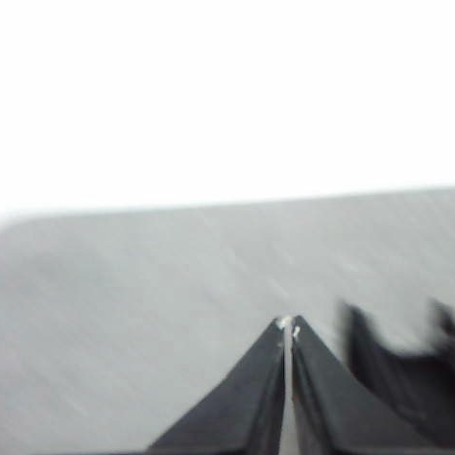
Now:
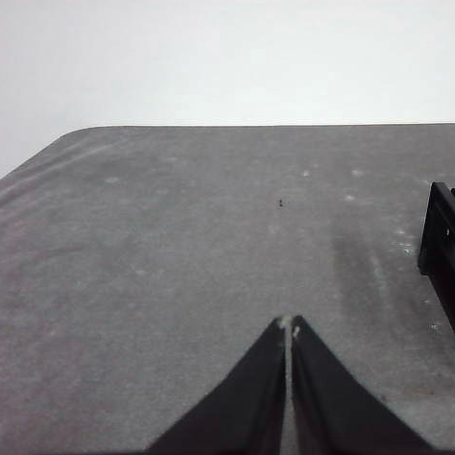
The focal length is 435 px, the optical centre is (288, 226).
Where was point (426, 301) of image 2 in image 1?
hidden
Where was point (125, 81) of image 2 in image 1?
[50, 161]
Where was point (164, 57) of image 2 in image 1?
[90, 137]
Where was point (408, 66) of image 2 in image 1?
[327, 139]
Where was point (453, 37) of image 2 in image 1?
[365, 113]
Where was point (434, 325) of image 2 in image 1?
hidden
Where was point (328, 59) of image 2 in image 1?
[253, 135]
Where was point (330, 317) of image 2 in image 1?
hidden
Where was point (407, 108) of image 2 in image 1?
[329, 175]
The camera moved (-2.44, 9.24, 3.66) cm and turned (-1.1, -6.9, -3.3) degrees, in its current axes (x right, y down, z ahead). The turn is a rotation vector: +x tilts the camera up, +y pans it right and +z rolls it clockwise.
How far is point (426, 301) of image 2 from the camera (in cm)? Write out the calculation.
In image 1: hidden, so can't triangulate
Estimated depth ≈ 33.1 cm
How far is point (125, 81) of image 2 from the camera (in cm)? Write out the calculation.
In image 1: (50, 161)
Lens distortion: small
Without the rotation = (50, 161) rotated by (1.1, 6.9, 3.3) degrees = (118, 145)
Shift in y = 145 - 81 = 64 px
Pixels from centre = 145 - 226 = -81 px
Depth = (focal length · move down - pixels from centre · move ahead) / shift = (435 · 9.24 - (-81) · 3.66) / 64 = (4019.4 - (-296.46)) / 64 = 4315.86 / 64 = 67.4 cm
